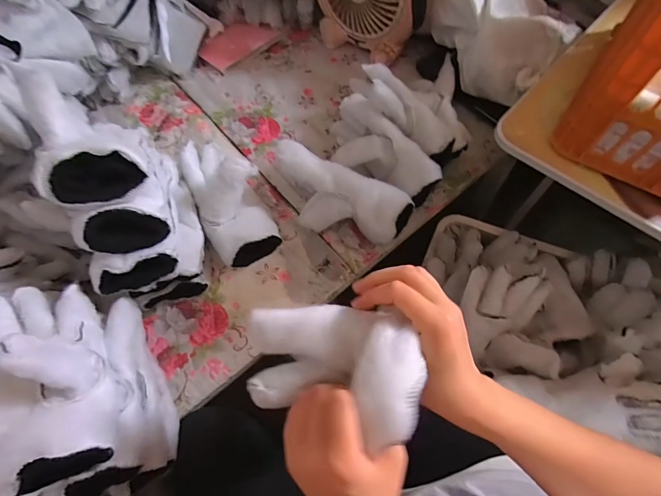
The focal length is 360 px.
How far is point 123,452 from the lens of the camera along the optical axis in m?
0.379

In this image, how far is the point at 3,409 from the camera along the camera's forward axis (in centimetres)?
37.2

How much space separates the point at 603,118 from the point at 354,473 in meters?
0.484

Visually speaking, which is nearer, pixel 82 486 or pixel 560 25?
pixel 82 486

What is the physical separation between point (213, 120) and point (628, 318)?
82.3 cm

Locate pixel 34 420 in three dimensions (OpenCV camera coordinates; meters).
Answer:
(-0.296, 0.172, 0.358)

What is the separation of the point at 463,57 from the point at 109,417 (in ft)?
2.440

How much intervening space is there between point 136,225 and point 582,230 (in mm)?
1031

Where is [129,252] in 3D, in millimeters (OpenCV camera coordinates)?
(-253, 5, 452)

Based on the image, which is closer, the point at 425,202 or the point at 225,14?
the point at 425,202

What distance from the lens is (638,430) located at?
1.464ft

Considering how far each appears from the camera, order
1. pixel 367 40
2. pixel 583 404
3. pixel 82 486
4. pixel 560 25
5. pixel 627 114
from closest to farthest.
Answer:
1. pixel 82 486
2. pixel 627 114
3. pixel 583 404
4. pixel 560 25
5. pixel 367 40

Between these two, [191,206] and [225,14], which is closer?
[191,206]

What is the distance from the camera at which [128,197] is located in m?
0.430

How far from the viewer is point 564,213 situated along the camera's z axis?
38.22 inches

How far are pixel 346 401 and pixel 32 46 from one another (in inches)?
25.30

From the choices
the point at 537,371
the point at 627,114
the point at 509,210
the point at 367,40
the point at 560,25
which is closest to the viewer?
the point at 627,114

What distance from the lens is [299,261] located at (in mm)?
601

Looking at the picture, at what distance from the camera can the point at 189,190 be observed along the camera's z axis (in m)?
0.579

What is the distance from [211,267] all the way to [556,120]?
1.907ft

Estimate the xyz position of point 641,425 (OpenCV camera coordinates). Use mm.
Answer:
(388, 222, 448)

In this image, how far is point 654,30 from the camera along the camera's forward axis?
0.352 m

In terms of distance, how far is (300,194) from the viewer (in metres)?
0.659
